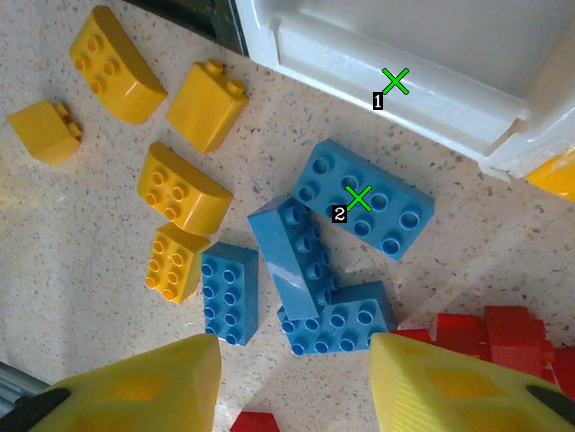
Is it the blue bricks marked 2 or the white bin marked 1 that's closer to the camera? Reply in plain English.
Going with the white bin.

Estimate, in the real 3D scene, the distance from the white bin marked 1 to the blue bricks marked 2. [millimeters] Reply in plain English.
Close to 60 millimeters.

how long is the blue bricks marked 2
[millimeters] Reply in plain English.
Roughly 63 millimeters at its longest.

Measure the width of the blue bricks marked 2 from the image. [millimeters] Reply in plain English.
It measures about 34 millimeters.

